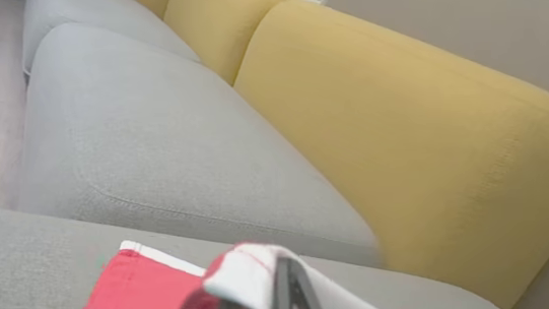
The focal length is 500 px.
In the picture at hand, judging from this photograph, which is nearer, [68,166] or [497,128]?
[68,166]

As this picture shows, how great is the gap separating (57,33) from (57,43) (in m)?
0.12

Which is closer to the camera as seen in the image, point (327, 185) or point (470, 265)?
point (470, 265)

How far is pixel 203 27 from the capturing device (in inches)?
84.12

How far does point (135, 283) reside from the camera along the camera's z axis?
38.0 cm

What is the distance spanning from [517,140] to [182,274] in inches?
24.74

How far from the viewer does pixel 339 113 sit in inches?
46.82

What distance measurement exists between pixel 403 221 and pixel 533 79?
48.3 centimetres

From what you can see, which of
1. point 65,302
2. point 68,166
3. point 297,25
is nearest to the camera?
point 65,302

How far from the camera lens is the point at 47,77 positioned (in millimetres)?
1124

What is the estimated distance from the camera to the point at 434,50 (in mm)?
1107

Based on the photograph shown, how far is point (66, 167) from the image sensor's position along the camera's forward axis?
69.0cm

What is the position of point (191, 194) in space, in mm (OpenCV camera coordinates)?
(-118, 58, 706)

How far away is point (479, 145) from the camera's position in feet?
2.76

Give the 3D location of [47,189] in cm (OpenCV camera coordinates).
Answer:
(-31.7, 4.9, 68.9)

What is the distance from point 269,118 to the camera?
148.5cm

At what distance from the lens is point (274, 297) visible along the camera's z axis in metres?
0.09

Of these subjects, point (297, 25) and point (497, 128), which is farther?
point (297, 25)

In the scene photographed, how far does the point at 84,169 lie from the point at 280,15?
1.09 metres

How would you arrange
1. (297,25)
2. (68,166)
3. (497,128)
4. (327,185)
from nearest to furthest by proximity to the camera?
(68,166) < (497,128) < (327,185) < (297,25)

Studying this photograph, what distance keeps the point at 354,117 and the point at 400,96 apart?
0.13 meters

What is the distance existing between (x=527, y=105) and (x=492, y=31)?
0.50 meters

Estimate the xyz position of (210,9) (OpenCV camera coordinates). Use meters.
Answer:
(-0.258, -0.575, 2.113)
